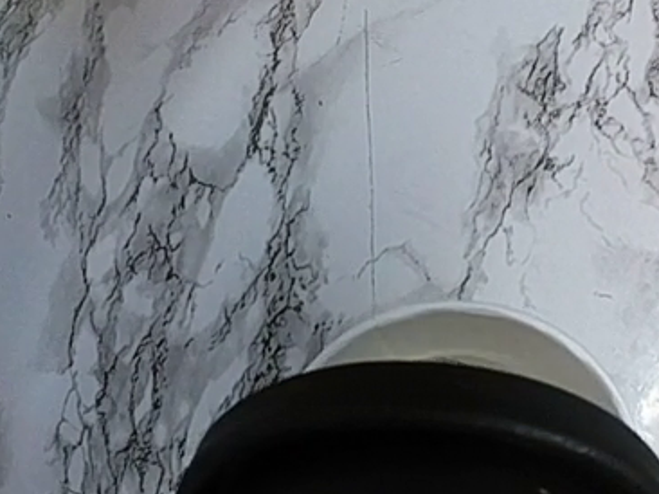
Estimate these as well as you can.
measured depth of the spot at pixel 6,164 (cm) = 27.5
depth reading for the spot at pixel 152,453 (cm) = 24.1
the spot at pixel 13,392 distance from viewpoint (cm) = 25.5
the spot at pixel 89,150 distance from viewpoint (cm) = 26.9
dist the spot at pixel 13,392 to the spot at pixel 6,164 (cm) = 10.9
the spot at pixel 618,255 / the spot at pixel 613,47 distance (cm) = 9.6
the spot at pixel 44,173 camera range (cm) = 27.1
